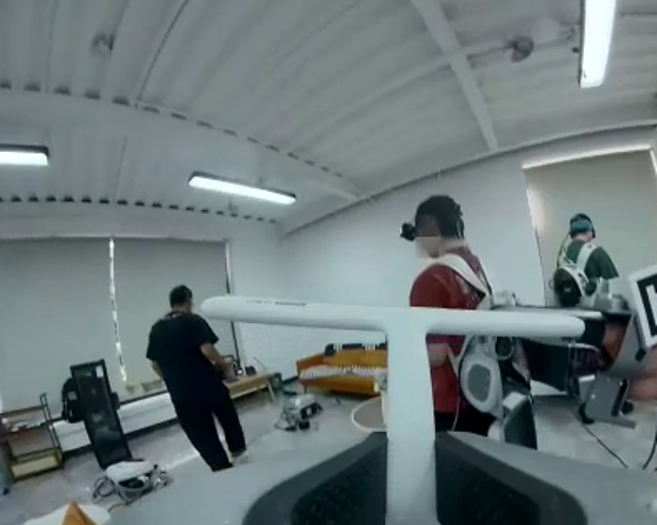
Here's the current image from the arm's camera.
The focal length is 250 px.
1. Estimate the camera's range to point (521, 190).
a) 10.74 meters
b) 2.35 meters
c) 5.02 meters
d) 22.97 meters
b
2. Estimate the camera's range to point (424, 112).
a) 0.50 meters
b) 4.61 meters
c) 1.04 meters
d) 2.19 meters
d
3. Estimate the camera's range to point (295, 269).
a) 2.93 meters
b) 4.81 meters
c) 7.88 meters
b
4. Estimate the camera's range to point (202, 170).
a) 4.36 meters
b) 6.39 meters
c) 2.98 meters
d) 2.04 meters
c
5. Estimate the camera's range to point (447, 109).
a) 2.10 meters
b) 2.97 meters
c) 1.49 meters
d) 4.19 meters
a
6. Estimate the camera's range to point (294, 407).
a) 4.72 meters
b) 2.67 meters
b
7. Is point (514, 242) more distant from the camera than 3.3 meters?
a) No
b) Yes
a
